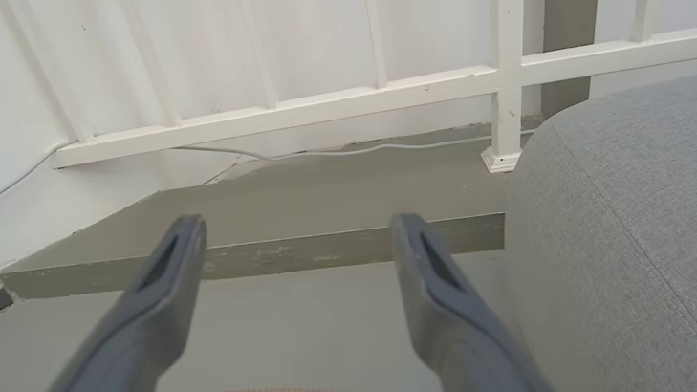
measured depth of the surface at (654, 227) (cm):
33
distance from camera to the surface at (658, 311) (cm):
29
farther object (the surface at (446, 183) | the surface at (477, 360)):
surface at (446, 183)
